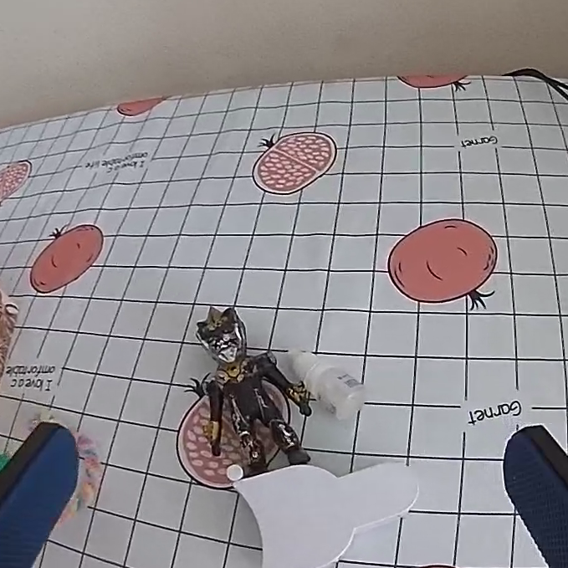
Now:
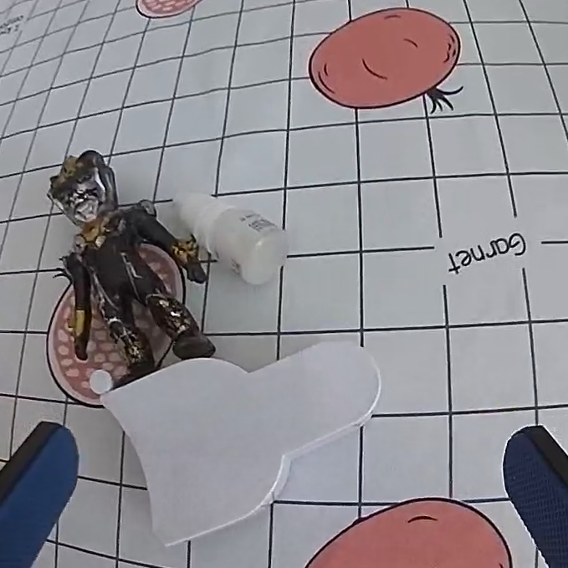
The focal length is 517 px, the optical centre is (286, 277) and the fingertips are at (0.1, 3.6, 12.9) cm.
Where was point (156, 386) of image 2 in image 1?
[273, 480]
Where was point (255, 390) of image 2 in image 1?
[340, 488]
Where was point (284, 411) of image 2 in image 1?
[356, 502]
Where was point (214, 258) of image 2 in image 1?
[314, 398]
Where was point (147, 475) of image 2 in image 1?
[263, 538]
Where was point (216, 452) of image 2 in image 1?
[309, 524]
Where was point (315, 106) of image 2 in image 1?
[390, 296]
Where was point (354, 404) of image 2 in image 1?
[401, 501]
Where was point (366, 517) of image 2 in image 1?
out of view
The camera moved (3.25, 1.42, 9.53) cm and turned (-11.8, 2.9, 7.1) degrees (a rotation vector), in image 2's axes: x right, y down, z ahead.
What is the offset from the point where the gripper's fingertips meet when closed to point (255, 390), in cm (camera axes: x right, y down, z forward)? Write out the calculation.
In image 1: (340, 488)
Lens distortion: too large to triangulate
Estimated depth: about 15.5 cm
Right of the camera = (x - centre x) * depth / focal length = (255 - 286) * 15.5 / 517 = -0.9 cm
Down from the camera = (y - centre y) * depth / focal length = (390 - 277) * 15.5 / 517 = 3.4 cm
From the fingertips = (right, down, depth) - fingertips = (-0.9, 3.4, 15.5) - (0.1, 3.6, 12.9) = (-1.0, -0.2, 2.6) cm
Is that point where the fingertips would close? no
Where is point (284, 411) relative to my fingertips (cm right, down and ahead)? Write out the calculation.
In image 1: (356, 502)
Lens distortion: too large to triangulate
Estimated depth: about 15.1 cm
Right of the camera = (x - centre x) * depth / focal length = (284 - 286) * 15.1 / 517 = -0.1 cm
Down from the camera = (y - centre y) * depth / focal length = (411 - 277) * 15.1 / 517 = 3.9 cm
From the fingertips = (right, down, depth) - fingertips = (-0.1, 3.9, 15.1) - (0.1, 3.6, 12.9) = (-0.2, 0.3, 2.2) cm
Is that point where the fingertips would close? no
